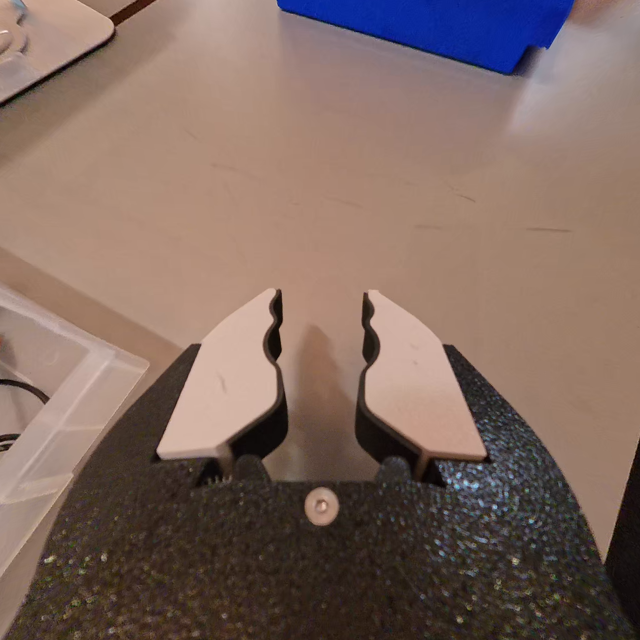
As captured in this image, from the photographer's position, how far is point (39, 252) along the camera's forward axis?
8.44 inches

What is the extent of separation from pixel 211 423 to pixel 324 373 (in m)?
0.116

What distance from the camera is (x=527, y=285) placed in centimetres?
19.5

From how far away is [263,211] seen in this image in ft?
0.728

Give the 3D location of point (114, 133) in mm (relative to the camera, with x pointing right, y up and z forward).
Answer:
(-187, 170, 254)

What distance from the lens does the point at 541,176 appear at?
226mm

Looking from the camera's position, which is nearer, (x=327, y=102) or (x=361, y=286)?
(x=361, y=286)

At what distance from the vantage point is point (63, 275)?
20.7cm

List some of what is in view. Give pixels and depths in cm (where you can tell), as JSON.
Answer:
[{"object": "clear box", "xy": [75, 407]}, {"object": "blue bin", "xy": [423, 17], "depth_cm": 25.4}]

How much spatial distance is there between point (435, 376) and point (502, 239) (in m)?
0.183

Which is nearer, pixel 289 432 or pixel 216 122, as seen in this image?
pixel 289 432

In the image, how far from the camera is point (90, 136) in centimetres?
25.3

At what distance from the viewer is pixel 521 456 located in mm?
60

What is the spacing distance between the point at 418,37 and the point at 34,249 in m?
0.392

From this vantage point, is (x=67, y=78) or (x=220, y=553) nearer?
(x=220, y=553)

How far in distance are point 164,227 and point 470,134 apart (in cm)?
27.4

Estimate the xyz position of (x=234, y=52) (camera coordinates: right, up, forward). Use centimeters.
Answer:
(-8.9, 28.0, 28.8)

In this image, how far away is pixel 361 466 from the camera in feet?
0.530
